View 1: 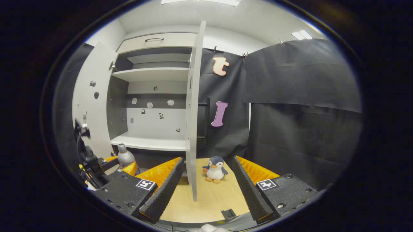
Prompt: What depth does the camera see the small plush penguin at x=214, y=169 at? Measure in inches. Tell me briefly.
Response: 23.5 in or so.

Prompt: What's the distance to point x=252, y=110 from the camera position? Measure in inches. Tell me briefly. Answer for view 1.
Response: I'd say 40.6 in.

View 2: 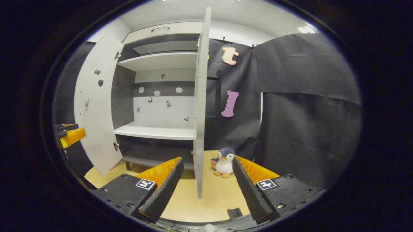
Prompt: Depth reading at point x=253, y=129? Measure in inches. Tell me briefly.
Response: The camera is 40.6 in from point x=253, y=129.

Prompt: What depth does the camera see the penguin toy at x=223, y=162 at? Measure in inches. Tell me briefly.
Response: I'd say 22.4 in.

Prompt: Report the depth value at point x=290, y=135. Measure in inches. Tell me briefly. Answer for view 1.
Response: The depth is 25.1 in.

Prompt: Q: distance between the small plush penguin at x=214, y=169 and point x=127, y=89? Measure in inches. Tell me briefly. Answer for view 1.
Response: roughly 35.7 in

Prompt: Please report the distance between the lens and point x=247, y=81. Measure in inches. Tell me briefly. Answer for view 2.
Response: Roughly 37.6 in.

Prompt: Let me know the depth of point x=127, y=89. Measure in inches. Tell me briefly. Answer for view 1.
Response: About 22.8 in.

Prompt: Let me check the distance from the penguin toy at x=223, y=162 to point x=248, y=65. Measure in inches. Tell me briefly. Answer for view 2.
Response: That's roughly 42.7 in.

